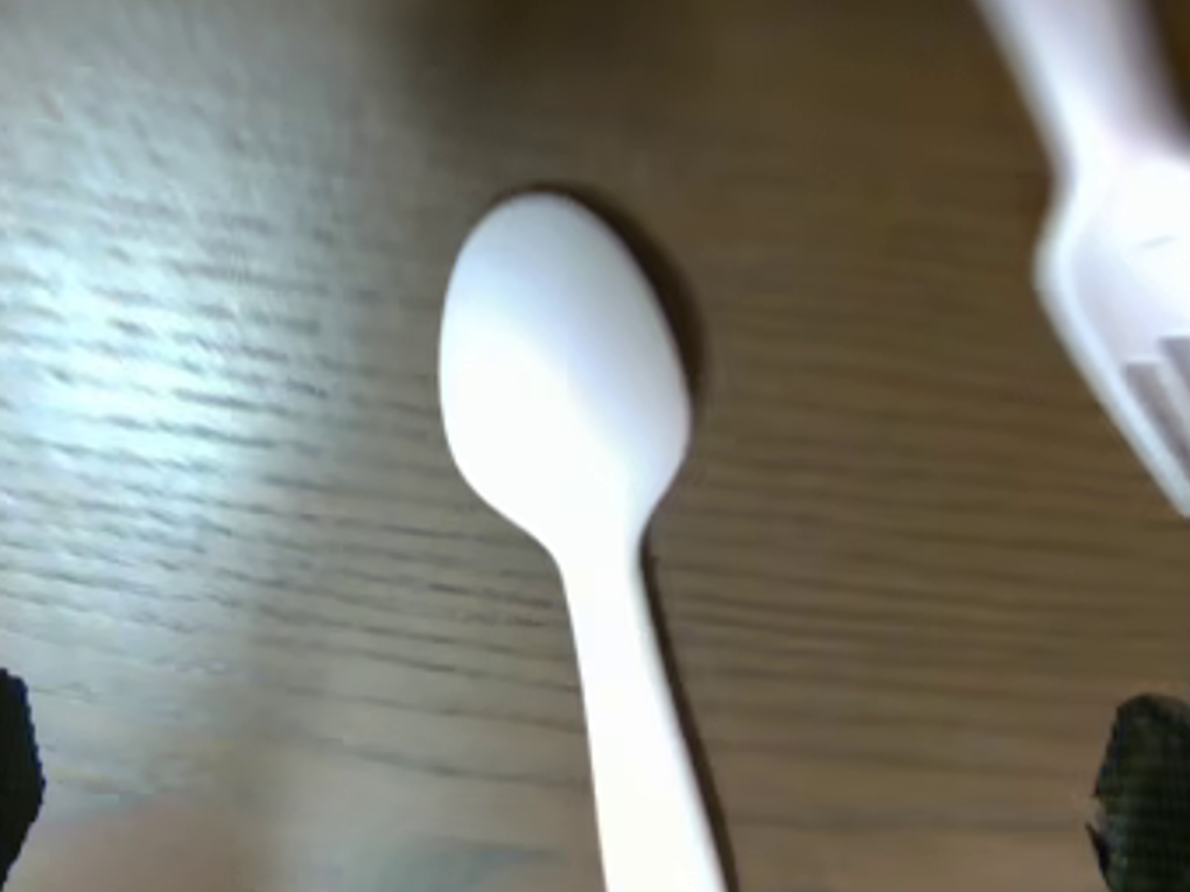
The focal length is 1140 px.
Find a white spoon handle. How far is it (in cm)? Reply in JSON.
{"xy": [656, 844], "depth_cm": 20.9}
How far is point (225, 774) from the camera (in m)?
0.200
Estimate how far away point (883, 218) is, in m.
0.153
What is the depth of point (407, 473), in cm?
17.1
